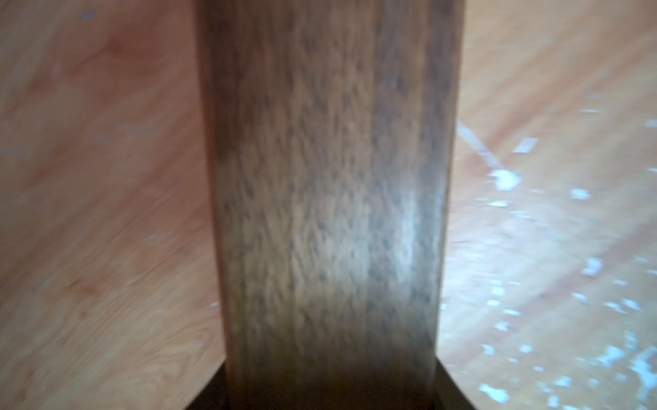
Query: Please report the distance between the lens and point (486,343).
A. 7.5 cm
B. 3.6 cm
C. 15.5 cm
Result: C.
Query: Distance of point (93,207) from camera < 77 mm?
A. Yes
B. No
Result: B.
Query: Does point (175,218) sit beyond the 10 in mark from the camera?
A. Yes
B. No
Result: B.
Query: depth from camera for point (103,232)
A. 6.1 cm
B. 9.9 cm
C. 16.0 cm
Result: C.
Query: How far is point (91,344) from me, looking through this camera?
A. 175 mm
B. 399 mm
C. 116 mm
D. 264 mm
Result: A.
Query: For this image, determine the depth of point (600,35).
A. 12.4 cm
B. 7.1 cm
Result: A.
